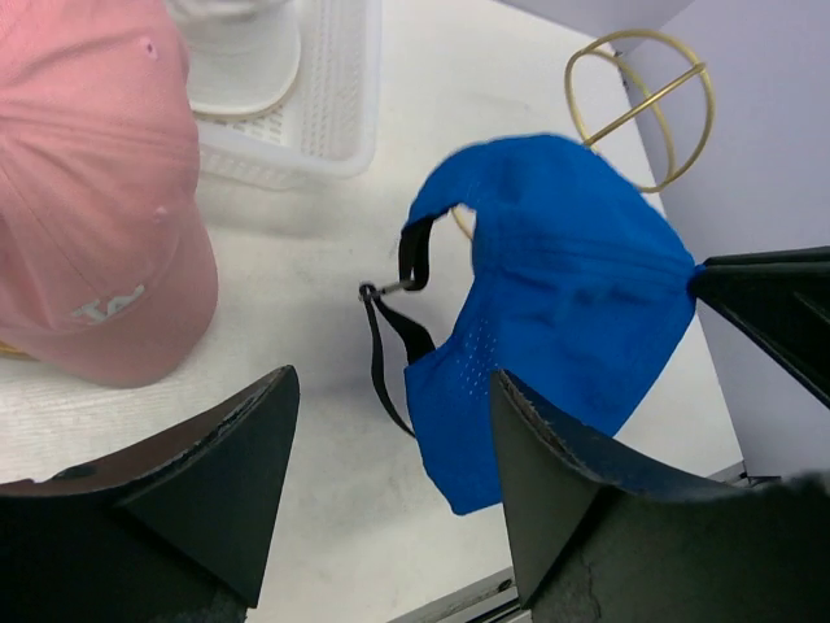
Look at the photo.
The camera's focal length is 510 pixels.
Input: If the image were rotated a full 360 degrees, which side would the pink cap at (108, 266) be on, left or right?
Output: Left
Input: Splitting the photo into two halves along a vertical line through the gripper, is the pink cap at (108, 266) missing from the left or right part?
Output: Right
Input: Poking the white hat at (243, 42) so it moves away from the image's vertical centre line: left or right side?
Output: Right
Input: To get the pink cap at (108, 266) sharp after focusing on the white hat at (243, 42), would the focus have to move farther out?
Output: No
